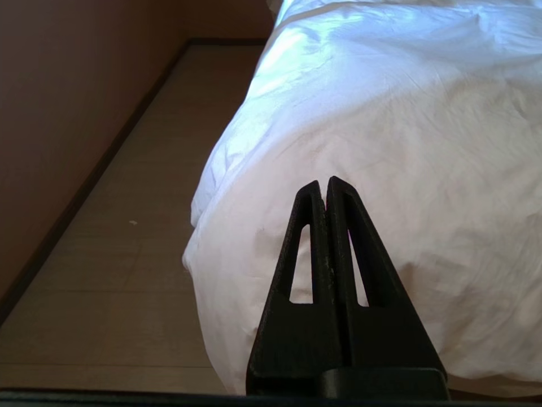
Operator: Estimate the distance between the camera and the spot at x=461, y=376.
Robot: Approximately 34.1cm.
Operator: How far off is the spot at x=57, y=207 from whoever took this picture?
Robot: 116.9cm, roughly.
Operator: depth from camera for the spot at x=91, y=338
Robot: I'd estimate 90.0cm.
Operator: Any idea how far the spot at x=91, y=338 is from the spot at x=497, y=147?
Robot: I get 93.7cm.
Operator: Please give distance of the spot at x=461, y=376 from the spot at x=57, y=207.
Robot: Looks like 119.3cm.
